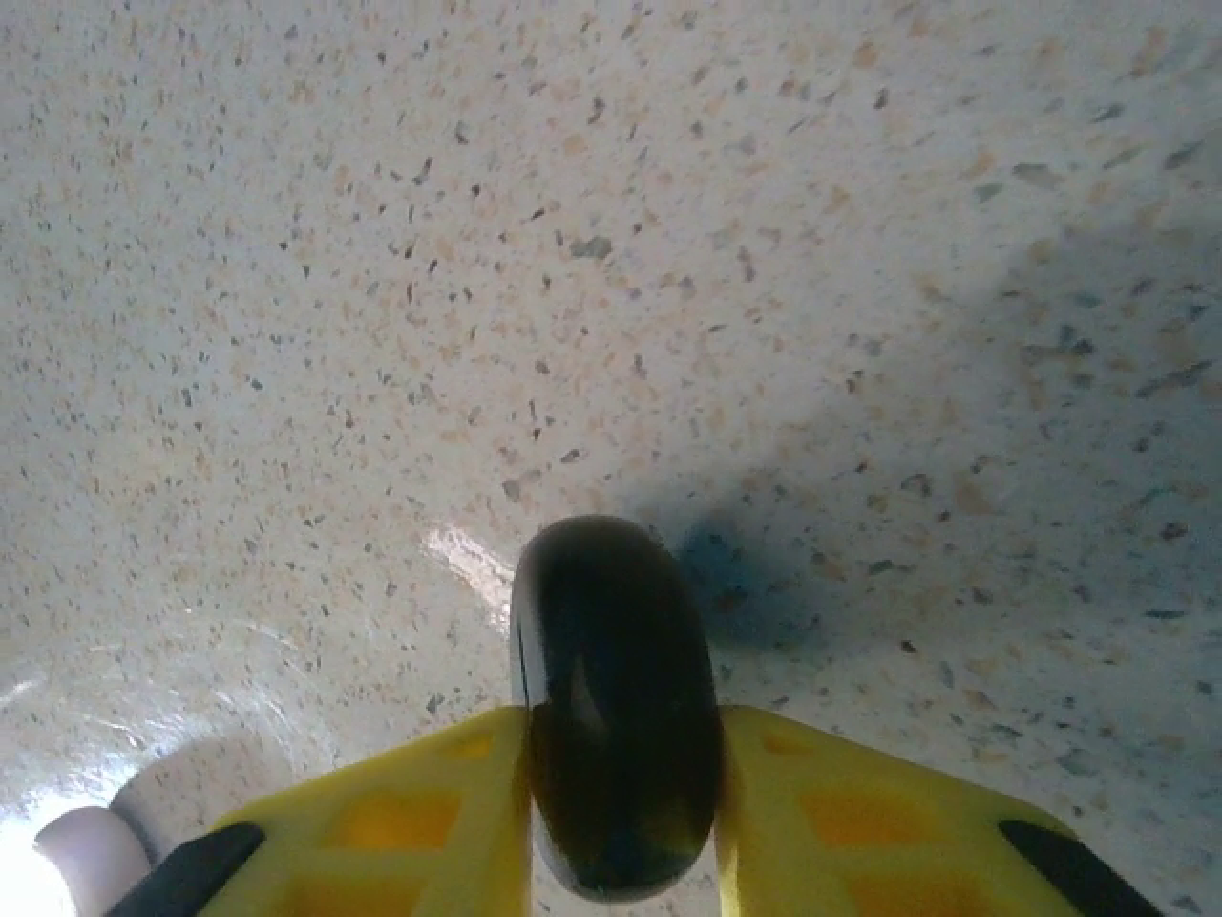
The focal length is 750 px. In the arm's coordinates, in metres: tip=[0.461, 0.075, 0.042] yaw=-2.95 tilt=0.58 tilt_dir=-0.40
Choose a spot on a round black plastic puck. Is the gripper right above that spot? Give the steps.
Round black plastic puck: at (615, 707)
Where the gripper would land: (624, 744)
Offset right in the picture ≈ 0.004 m
Offset up in the picture ≈ 0.010 m
Picture right, in the arm's axes = (cos(yaw), sin(yaw)) = (cos(-2.95), sin(-2.95)) = (-0.982, -0.190)
Picture up, in the arm's axes = (-sin(yaw), cos(yaw)) = (0.190, -0.982)
Move = offset right * picture right + offset up * picture up = 0.004 * (-0.982, -0.190) + 0.010 * (0.190, -0.982) = (-0.002, -0.011) m
New position = tip + move = (0.461, 0.075) + (-0.002, -0.011) = (0.459, 0.064) m
Length of the move = sqrt((-0.002)^2 + (-0.011)^2) = 0.011 m
Lined up (within 0.02 m)? 0.011 < 0.02, so yes
